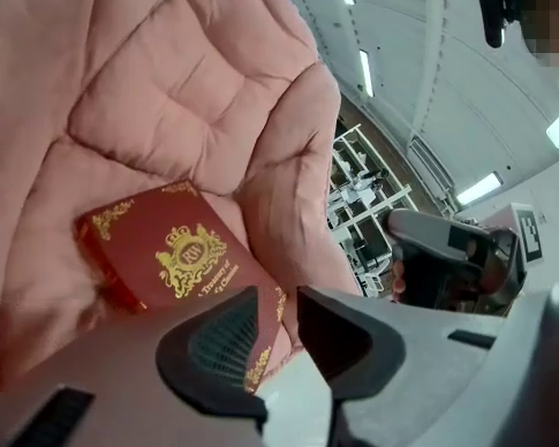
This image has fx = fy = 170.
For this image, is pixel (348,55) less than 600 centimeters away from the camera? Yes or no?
yes

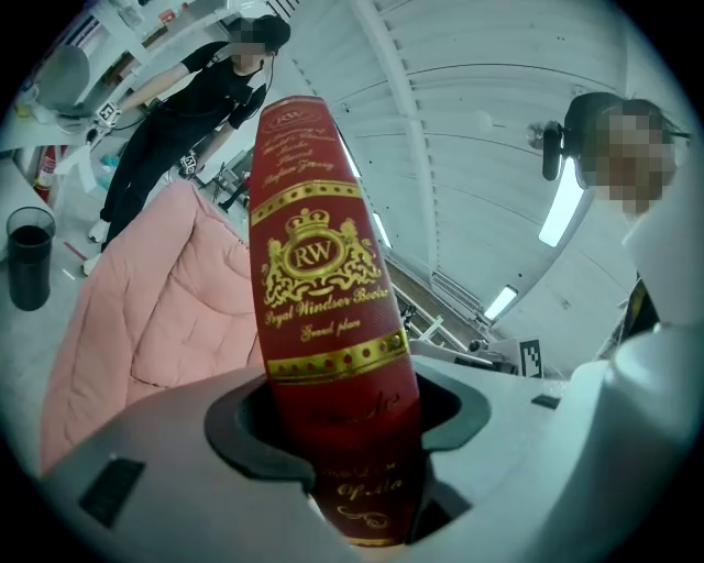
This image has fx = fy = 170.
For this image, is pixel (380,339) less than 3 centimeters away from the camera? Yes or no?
no

